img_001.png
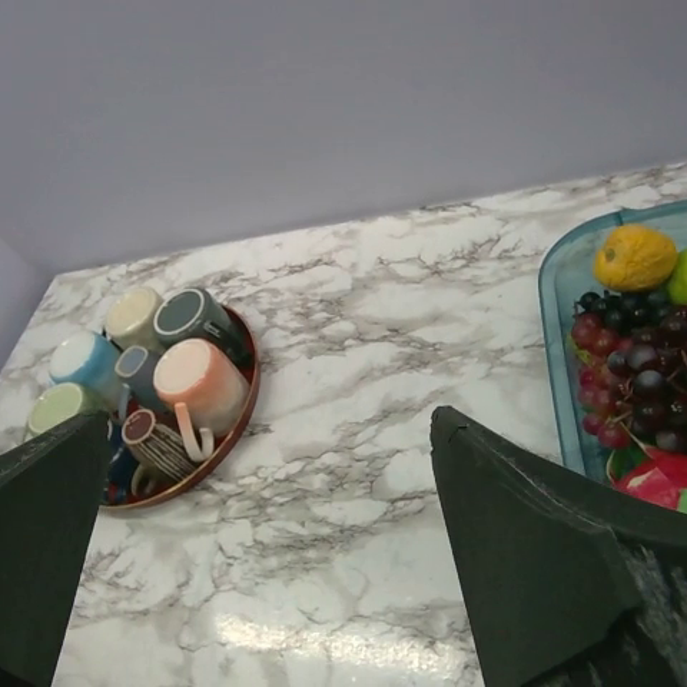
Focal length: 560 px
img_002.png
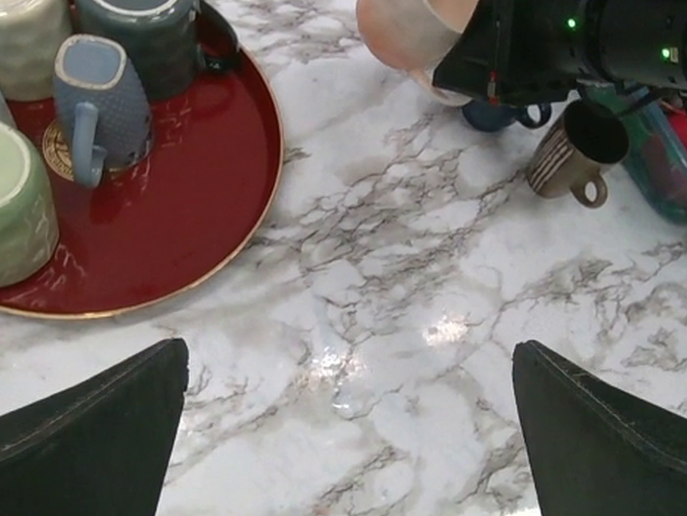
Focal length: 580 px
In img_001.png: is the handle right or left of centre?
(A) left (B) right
(A)
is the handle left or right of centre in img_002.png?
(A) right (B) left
(B)
